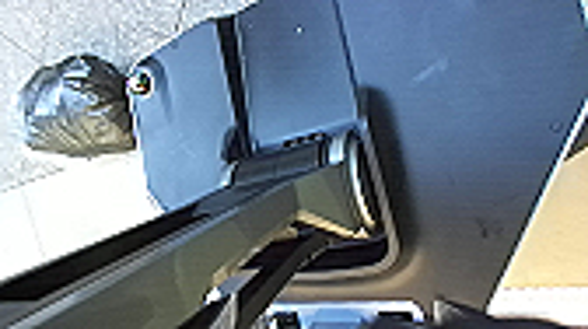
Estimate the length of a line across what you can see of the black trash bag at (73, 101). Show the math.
Actual span ≈ 22.0 cm
Endpoints: (66, 61), (83, 154)
Apparent span = √((83 − 66)² + (154 − 61)²) = 95 px
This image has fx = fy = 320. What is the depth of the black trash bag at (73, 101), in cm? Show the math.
Distance from the camera = focal length × actual span / apparent span = 320 × 22.0 / 95 = 74.1 cm
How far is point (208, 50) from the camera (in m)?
0.514
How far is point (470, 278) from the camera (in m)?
0.354
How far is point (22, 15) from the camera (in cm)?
114.6
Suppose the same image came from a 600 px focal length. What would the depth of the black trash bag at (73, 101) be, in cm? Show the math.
Distance from the camera = focal length × actual span / apparent span = 600 × 22.0 / 95 = 138.9 cm
